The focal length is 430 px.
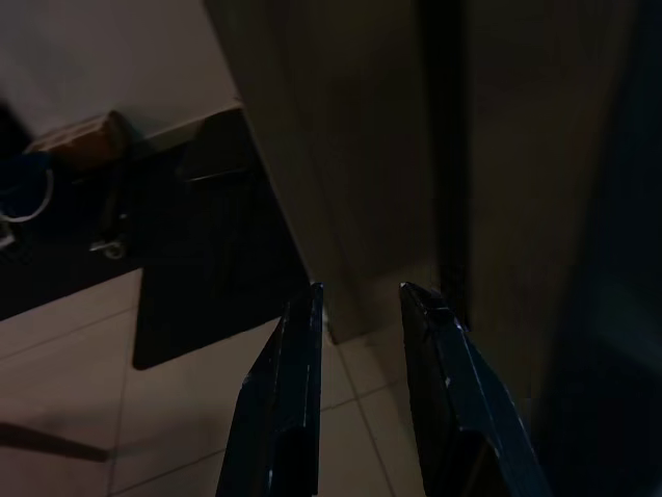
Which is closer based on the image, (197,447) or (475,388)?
(475,388)

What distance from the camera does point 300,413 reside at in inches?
2.73

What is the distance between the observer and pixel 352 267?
80.2 centimetres

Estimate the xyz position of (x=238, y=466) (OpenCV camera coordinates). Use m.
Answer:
(-0.014, 0.032, 0.063)

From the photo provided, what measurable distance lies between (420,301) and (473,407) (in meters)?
0.03

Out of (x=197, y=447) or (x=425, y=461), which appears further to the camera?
(x=197, y=447)

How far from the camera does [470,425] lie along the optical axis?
0.216 ft

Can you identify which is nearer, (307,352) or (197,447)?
(307,352)

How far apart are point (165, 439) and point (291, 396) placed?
0.97m

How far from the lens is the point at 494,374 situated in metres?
0.07

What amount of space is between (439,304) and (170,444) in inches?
37.79

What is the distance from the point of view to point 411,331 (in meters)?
0.10

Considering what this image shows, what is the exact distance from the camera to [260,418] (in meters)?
0.07

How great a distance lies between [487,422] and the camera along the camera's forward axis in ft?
0.22

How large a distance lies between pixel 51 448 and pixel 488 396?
102.8cm

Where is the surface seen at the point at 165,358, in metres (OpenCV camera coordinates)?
(-0.410, 0.272, 1.056)

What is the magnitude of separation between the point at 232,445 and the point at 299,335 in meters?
0.03

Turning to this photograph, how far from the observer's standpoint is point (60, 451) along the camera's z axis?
85.4 centimetres

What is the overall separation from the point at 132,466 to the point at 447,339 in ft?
3.30

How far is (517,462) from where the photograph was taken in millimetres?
61

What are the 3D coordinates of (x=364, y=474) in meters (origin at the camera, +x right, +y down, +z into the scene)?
(0.061, 0.413, 0.773)
